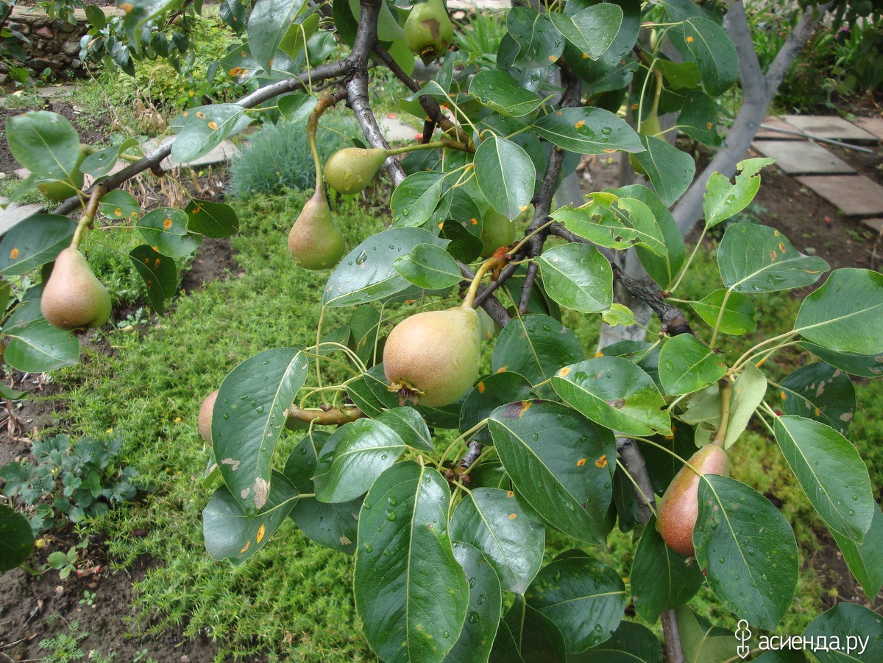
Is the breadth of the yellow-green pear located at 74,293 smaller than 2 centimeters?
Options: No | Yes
No
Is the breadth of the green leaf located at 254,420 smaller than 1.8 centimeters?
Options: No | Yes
No
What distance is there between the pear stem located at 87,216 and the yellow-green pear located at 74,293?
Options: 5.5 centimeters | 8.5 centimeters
5.5 centimeters
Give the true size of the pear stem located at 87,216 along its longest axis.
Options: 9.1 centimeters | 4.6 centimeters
4.6 centimeters
